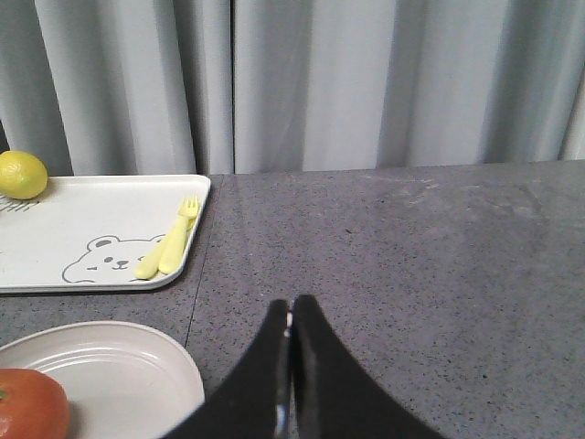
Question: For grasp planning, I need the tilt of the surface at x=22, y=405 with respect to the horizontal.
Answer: 20 degrees

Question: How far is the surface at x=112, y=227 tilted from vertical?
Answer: 89 degrees

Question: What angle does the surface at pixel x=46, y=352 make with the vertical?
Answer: 37 degrees

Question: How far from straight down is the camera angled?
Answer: 61 degrees

